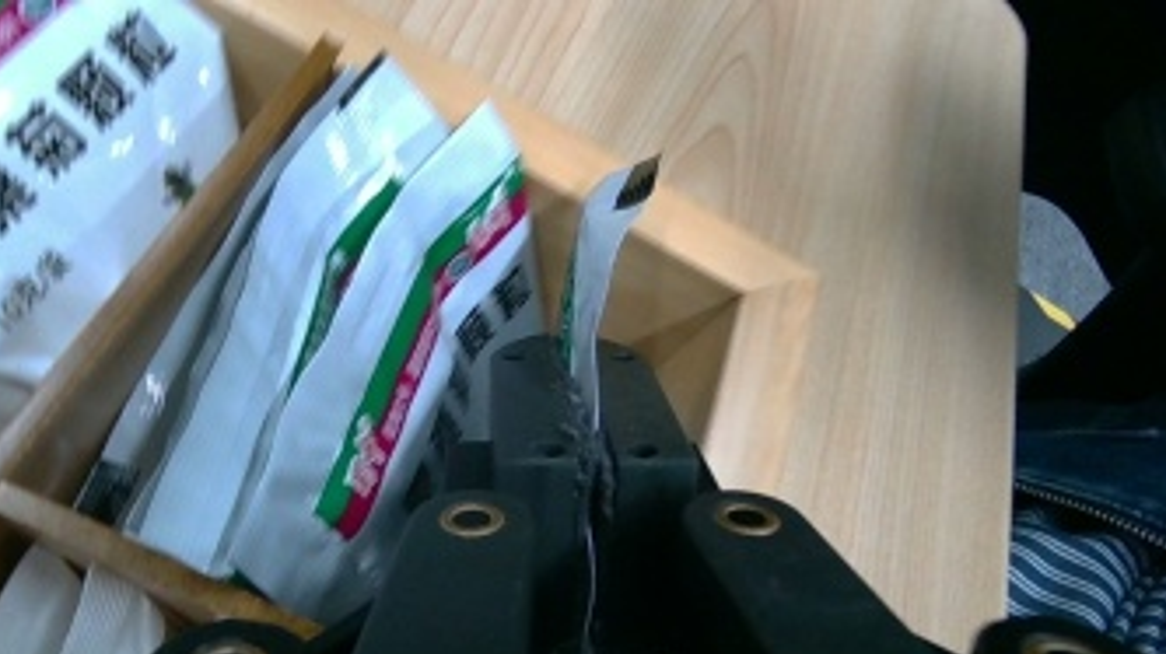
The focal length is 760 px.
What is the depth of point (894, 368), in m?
0.226
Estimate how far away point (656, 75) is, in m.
0.242
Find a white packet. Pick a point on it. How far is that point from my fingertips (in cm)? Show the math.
Where the fingertips would meet: pixel (541, 387), depth: about 10.8 cm
White packet: pixel (449, 236), depth: about 10.1 cm
Ahead = object depth - fingertip depth = 10.1 - 10.8 = -0.7 cm
Right of the fingertips: about -1.2 cm
Down from the fingertips: about -2.0 cm
Total distance = sqrt(ahead^2 + right^2 + down^2) = sqrt((-0.7)^2 + (-1.2)^2 + (-2.0)^2) = 2.4 cm
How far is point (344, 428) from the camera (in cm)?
8.4
